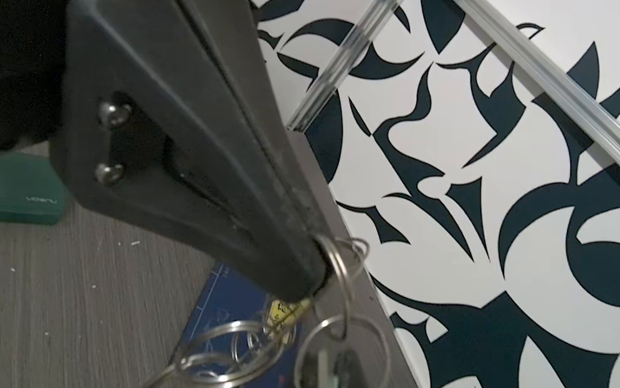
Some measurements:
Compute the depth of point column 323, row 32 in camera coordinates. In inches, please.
30.5

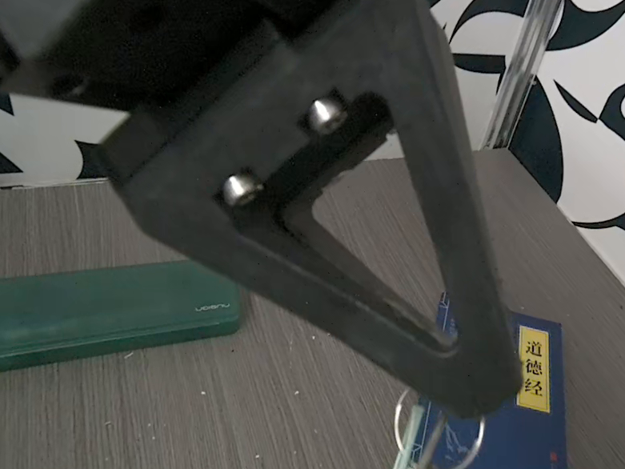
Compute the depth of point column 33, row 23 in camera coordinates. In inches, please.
3.2

